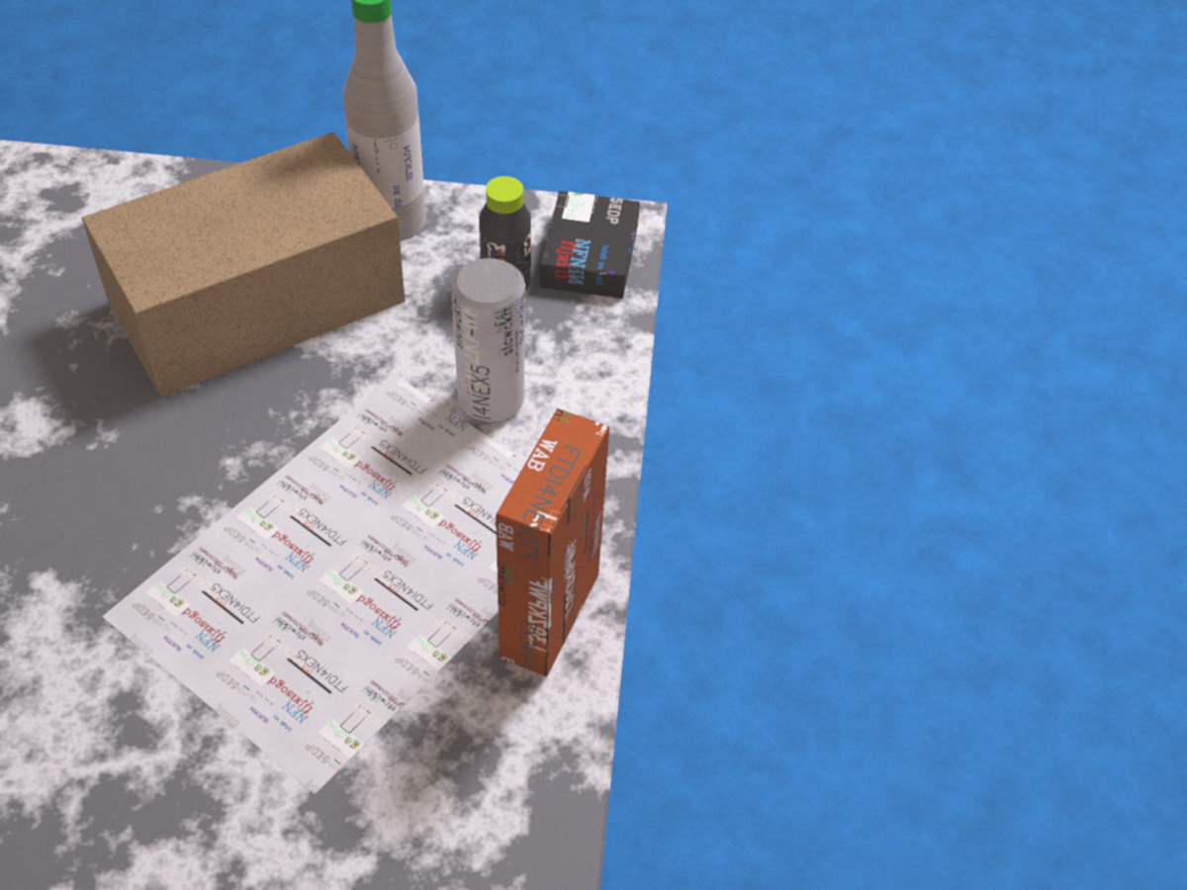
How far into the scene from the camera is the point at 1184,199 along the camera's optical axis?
8.698ft

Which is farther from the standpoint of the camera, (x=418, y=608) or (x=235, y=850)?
(x=418, y=608)

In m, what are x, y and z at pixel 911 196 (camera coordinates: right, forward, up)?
(0.575, 2.628, 0.450)

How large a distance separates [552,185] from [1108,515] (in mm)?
1107

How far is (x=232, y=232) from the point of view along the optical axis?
3.700 ft

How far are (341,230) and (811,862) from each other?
3.587 feet

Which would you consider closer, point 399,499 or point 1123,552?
point 399,499

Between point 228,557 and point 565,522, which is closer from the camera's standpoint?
point 565,522

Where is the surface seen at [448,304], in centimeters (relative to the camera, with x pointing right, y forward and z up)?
(-12.2, 122.3, 11.9)

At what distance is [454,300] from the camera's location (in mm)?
1053

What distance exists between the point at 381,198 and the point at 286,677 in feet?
1.292

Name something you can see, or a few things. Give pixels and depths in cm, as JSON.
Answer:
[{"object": "box", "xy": [247, 261], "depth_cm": 110.9}, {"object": "bottle", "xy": [506, 225], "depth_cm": 117.1}]

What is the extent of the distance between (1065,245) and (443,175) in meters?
1.112

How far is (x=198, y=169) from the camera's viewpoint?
51.80 inches

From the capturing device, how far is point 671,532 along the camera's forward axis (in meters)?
2.144

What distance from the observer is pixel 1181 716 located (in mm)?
1985

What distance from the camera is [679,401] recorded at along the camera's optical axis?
7.555 ft

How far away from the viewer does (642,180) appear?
8.621 ft
